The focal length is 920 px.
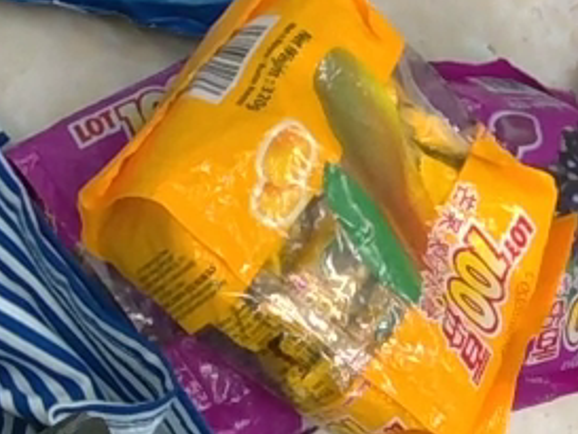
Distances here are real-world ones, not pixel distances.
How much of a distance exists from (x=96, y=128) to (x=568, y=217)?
0.19 m

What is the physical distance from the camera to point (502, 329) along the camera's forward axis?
0.34 meters

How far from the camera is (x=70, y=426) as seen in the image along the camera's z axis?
135mm

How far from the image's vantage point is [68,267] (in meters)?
0.34

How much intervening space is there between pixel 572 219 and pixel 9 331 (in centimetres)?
22.8

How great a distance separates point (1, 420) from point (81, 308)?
0.05 m

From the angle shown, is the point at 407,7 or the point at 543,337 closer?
the point at 543,337

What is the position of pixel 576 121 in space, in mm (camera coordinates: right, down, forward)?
(141, -46, 442)

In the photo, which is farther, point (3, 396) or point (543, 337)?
point (543, 337)

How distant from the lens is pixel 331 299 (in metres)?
0.30

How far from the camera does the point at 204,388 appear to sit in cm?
33.3

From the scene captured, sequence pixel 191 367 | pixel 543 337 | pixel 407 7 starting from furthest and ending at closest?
1. pixel 407 7
2. pixel 543 337
3. pixel 191 367

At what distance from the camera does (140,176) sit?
0.29 m

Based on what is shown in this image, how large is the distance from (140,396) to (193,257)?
7.2 cm

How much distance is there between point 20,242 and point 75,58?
112 mm

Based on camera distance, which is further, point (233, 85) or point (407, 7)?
point (407, 7)

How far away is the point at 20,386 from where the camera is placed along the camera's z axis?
1.111 ft

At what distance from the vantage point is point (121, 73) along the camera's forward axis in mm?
441

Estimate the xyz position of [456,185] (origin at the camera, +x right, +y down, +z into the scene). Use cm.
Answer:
(6.6, -1.2, 35.7)

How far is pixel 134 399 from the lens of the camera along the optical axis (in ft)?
1.10

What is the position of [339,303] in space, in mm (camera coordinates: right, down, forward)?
(17, 29, 305)

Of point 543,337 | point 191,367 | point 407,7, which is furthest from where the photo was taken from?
point 407,7

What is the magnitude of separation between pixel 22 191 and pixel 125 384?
3.13 inches
